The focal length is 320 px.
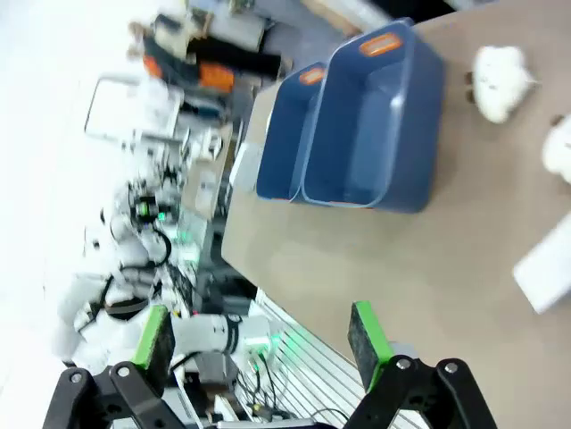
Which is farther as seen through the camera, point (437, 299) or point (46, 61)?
point (46, 61)

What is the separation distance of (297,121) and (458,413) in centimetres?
70.1

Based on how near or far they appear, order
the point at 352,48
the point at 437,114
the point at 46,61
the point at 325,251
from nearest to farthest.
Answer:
1. the point at 437,114
2. the point at 352,48
3. the point at 325,251
4. the point at 46,61

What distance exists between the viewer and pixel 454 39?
42.7 cm

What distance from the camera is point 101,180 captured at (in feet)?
10.225

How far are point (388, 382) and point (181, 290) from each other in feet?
7.319

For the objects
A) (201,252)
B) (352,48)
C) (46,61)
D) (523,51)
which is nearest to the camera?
(523,51)

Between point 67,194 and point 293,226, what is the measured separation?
3.246m

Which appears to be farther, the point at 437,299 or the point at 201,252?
the point at 201,252

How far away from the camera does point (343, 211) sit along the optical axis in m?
0.630

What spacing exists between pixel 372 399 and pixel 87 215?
12.218ft

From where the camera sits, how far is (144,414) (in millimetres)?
70

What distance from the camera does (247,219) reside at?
106.2cm

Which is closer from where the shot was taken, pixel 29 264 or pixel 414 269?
pixel 414 269

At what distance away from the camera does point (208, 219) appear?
2.003 m

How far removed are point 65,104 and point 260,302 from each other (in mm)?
3272

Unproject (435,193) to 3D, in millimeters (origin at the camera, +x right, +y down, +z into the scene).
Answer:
(216, -39, 431)

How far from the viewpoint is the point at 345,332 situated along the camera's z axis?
543 mm

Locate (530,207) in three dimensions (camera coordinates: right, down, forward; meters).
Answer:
(0.279, -0.015, 0.295)

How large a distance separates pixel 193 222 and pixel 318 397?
179.5cm

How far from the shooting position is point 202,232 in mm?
2064

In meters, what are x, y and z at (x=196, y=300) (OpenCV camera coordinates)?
(-0.593, 0.530, 2.048)

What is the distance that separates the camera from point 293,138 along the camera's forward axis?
2.346 feet
